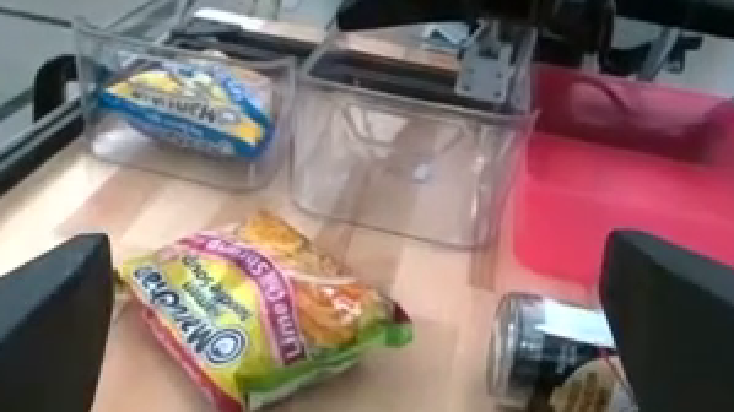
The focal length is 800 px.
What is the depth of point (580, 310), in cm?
40.4
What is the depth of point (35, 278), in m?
0.090
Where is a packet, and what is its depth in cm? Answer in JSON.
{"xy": [266, 317], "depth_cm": 39.8}
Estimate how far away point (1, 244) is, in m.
0.498
